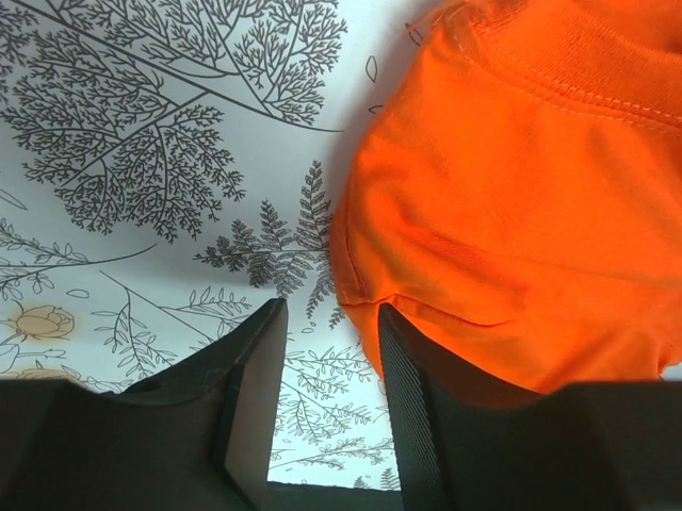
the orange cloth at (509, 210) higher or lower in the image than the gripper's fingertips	higher
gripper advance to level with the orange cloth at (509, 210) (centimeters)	2
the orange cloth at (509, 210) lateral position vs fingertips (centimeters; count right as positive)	6
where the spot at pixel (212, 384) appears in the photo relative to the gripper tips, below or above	below
